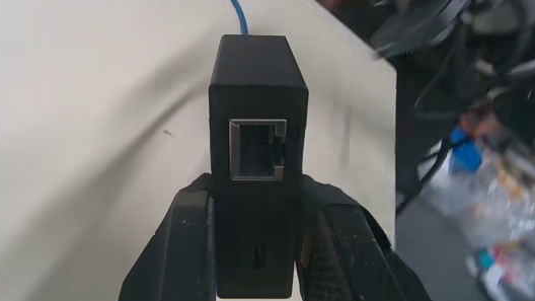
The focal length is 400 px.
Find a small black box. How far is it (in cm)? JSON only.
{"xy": [256, 90], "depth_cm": 8.3}
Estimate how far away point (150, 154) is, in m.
0.203
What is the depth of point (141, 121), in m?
0.216
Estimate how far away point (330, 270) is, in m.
0.068
